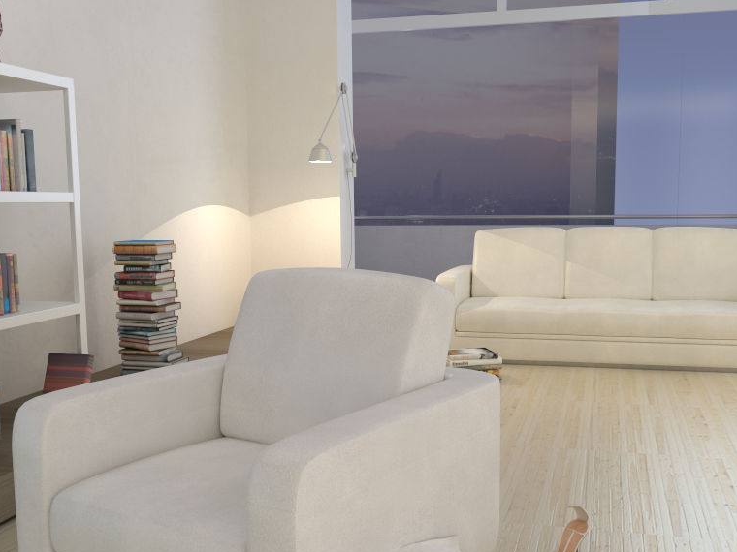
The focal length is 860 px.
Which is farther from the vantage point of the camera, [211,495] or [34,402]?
[34,402]

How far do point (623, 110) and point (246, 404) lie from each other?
667 cm

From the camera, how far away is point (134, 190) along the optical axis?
4.91m

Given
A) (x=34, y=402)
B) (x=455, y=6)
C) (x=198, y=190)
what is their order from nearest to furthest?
(x=34, y=402), (x=198, y=190), (x=455, y=6)

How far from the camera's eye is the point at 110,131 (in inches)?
184

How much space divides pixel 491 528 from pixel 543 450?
1396 mm

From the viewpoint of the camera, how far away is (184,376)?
2.38 metres

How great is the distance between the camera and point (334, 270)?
2365 mm

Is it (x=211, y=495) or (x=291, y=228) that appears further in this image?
(x=291, y=228)

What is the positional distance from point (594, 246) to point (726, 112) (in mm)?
2986

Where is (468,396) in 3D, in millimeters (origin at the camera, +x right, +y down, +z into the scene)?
(246, 296, 2096)

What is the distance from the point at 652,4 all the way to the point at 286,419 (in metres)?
6.99

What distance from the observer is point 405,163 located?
13.5 meters

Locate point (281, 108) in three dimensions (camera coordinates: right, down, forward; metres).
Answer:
(-0.63, -1.22, 6.33)

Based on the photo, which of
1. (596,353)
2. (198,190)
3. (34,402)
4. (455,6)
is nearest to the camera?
(34,402)

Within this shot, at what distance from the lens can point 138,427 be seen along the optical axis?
225cm

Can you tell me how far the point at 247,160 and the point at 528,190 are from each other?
8879 millimetres

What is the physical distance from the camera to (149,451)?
7.50ft

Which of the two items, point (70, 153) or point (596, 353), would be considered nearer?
point (70, 153)

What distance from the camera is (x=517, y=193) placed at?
14.4 meters

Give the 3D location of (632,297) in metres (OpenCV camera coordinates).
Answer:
(1.78, 0.15, 5.75)

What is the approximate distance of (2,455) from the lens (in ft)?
9.98

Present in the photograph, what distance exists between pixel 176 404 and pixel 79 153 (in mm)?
2459
